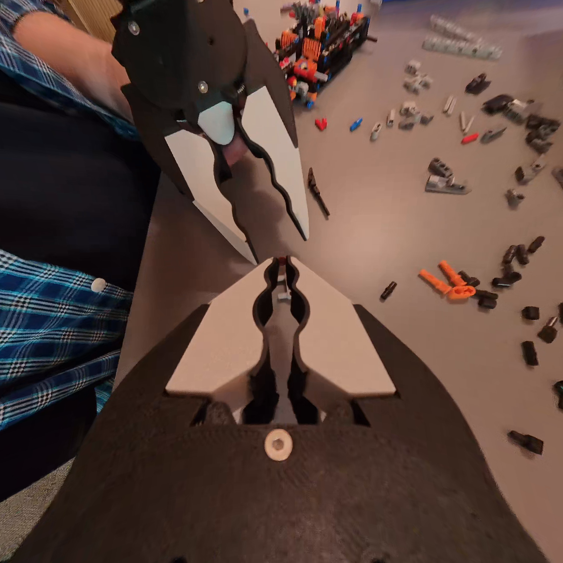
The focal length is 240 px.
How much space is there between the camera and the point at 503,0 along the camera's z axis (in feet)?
1.031

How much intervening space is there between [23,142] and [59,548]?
241 millimetres

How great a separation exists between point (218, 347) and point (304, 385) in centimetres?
2.9

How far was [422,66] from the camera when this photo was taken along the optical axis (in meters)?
0.286

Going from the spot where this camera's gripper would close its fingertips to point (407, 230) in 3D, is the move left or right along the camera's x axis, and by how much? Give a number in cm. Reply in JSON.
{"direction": "right", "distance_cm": 11.2}

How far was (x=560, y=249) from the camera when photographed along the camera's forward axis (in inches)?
7.38

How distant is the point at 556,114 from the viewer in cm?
23.6

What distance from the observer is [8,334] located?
129mm

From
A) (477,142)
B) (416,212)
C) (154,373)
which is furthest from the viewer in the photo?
(477,142)

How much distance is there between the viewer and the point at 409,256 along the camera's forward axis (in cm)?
20.1

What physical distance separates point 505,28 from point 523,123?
0.170m

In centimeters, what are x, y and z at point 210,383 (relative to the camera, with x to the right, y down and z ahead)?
(-2.0, 2.8, 6.5)

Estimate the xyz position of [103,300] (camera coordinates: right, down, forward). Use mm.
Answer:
(-136, 15, 181)

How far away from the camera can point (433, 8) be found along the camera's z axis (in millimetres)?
327

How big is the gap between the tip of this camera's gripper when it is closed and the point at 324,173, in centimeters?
14.1

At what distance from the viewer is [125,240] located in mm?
218

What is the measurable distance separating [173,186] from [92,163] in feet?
0.238

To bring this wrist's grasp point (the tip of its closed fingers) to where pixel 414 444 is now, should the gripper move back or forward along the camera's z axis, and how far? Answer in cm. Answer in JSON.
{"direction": "back", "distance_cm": 9.9}

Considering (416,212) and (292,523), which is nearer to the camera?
(292,523)

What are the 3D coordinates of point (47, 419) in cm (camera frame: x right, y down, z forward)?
(-16.0, 9.4, 16.1)

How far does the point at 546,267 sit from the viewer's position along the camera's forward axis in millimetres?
184

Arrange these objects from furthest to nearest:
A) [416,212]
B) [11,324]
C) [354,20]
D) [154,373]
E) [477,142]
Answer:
[354,20] → [477,142] → [416,212] → [11,324] → [154,373]

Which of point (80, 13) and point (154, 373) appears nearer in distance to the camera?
point (154, 373)

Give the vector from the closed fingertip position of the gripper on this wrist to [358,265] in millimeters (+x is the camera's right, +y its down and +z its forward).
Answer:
(66, 1, 51)

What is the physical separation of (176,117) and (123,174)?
0.115 m

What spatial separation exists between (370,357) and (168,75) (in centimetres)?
18.4

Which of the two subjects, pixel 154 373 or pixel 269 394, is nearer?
pixel 154 373
